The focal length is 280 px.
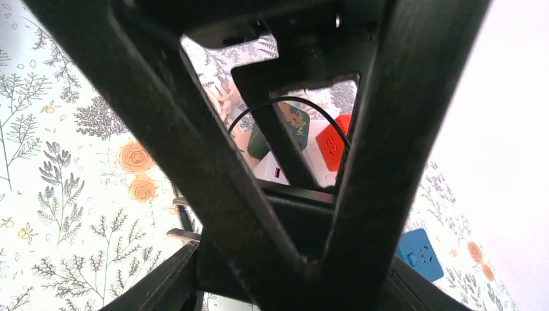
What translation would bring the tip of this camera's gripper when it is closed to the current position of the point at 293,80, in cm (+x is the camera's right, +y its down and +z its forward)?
(0.5, -6.5, 1.7)

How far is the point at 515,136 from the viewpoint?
485 mm

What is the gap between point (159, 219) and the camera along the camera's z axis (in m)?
0.295

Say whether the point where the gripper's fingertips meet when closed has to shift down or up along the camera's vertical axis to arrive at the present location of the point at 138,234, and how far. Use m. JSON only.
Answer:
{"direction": "down", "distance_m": 0.043}

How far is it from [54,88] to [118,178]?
12.7cm

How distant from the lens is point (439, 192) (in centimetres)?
55.9

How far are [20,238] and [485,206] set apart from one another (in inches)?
27.31

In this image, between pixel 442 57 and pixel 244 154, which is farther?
pixel 244 154

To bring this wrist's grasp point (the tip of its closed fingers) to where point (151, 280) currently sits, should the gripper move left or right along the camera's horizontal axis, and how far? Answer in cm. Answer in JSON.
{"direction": "left", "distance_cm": 3.2}

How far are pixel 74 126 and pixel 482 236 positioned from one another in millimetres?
698

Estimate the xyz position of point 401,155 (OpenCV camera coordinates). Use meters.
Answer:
(0.019, 0.000, 0.042)

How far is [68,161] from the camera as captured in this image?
280 mm

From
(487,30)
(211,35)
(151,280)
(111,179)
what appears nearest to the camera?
(151,280)

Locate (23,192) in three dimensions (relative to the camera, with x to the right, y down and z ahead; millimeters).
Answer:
(-231, 32, 252)

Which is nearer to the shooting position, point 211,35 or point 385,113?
point 385,113

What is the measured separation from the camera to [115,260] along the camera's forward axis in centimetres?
26.1

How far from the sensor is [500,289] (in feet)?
1.667

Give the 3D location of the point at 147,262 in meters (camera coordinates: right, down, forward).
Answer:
(-0.126, 0.103, 0.272)

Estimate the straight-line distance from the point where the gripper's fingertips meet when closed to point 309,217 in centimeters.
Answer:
2.6

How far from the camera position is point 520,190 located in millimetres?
486

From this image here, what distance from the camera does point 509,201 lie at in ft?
1.647

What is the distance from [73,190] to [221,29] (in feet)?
0.884

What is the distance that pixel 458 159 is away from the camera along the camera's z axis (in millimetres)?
568

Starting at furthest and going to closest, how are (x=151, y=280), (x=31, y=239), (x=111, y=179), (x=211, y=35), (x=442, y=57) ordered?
(x=111, y=179) → (x=31, y=239) → (x=211, y=35) → (x=151, y=280) → (x=442, y=57)

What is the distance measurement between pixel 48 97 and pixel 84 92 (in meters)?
0.034

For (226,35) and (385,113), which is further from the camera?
(226,35)

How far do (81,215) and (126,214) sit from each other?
0.126ft
